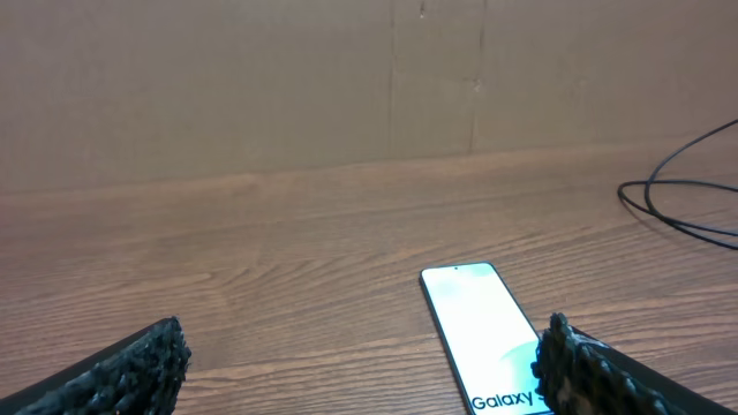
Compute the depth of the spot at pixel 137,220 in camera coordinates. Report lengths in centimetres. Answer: 48.1 centimeters from the camera.
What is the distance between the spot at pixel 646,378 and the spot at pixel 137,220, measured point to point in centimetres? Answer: Roughly 54.3 centimeters.
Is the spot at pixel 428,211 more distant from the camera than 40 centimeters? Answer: yes
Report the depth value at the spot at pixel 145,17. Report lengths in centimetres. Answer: Roughly 48.8 centimeters from the viewpoint.
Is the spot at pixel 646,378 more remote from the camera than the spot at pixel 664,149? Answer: no
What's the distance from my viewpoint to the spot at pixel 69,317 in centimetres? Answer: It's roughly 33.6 centimeters from the lens.
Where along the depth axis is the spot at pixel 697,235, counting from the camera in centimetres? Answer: Depth: 42.6 centimeters.
